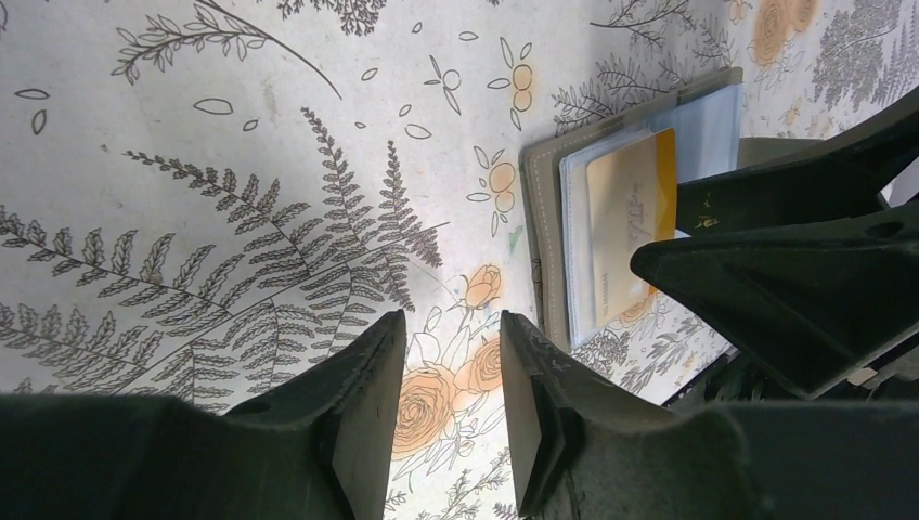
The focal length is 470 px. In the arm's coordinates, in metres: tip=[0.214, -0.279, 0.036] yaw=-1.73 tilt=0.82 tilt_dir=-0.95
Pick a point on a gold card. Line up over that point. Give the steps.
Gold card: pixel (633, 173)
Going straight down, the gripper lands at: (411, 297)
Error right in the picture: about 0.106 m
Error up in the picture: about 0.037 m
Picture right, in the arm's axes = (cos(yaw), sin(yaw)) = (cos(-1.73), sin(-1.73)) = (-0.159, -0.987)
Picture up, in the arm's axes = (-sin(yaw), cos(yaw)) = (0.987, -0.159)
Move = error right * picture right + error up * picture up = 0.106 * (-0.159, -0.987) + 0.037 * (0.987, -0.159) = (0.020, -0.111) m
Target = tip + move = (0.214, -0.279) + (0.020, -0.111) = (0.234, -0.390) m
Length of the move = sqrt(0.020^2 + (-0.111)^2) = 0.113 m
Lined up already (within 0.02 m)? 0.113 >= 0.02, so no
